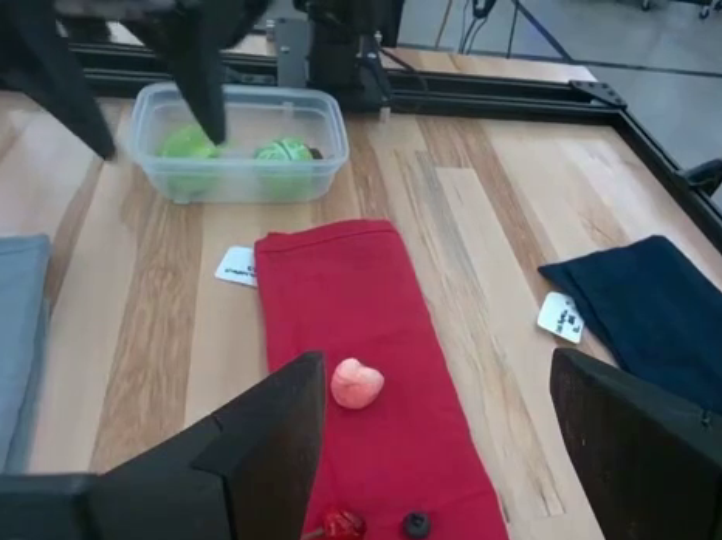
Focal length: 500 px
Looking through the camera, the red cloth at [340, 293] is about 370 mm away.
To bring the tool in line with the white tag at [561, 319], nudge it right.
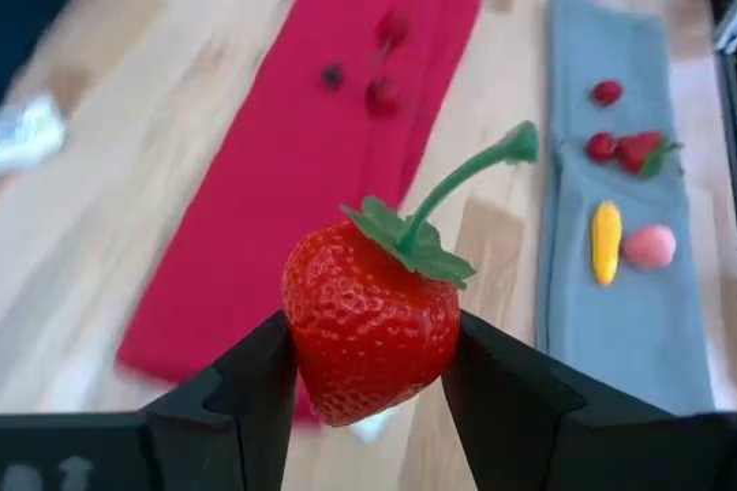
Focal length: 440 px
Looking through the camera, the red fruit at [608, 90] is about 377 mm away.
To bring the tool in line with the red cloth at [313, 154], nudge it left.
